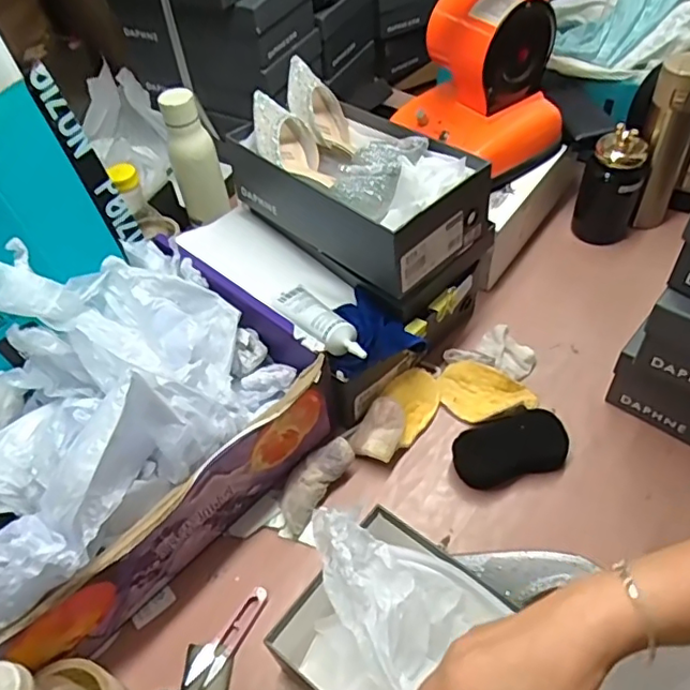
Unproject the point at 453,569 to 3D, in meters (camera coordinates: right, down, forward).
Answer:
(0.096, 0.197, 0.540)

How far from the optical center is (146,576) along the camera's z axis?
23.11 inches

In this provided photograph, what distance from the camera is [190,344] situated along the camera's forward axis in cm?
61.1

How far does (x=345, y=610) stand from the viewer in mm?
513

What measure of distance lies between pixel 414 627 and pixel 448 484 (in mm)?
207

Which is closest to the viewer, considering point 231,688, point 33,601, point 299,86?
point 33,601

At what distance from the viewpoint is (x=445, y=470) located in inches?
27.37

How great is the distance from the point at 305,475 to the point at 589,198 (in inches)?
22.81

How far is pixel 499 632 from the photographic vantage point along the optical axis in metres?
0.356

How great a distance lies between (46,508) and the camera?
1.609 feet

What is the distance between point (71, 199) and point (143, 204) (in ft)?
0.594

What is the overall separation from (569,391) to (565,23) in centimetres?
62.6

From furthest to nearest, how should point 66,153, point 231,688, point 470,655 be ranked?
point 66,153
point 231,688
point 470,655

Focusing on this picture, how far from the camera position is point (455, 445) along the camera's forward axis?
0.675 meters

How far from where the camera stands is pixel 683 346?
1.930ft

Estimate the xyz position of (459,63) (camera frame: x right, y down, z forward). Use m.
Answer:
(0.152, -0.374, 0.817)

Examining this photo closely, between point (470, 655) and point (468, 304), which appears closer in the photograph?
point (470, 655)

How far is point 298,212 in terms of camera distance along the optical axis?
0.709 metres

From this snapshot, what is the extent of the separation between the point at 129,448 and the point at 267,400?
168 mm

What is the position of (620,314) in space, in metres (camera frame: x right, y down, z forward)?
(0.359, -0.040, 0.799)

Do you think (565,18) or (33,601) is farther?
(565,18)

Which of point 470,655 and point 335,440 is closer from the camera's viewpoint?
point 470,655

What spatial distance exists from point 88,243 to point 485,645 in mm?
556
